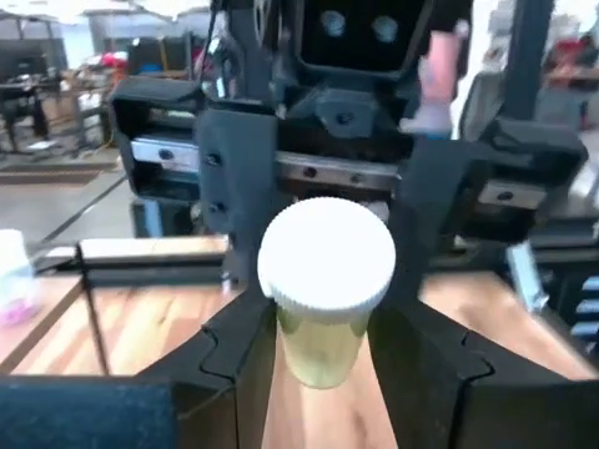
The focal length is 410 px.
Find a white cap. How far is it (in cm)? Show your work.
Position in the image: (328, 251)
Edge pixels: (262, 241), (391, 276)
Size in pixels = sqrt((391 - 262)**2 + (276 - 241)**2) = 134 px
True size ~ 2.9 cm
Depth = focal length * true size / size in pixels = 410 * 2.9 / 134 = 8.9 cm
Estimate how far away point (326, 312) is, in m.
0.083
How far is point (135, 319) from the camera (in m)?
0.542
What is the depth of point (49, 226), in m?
3.079
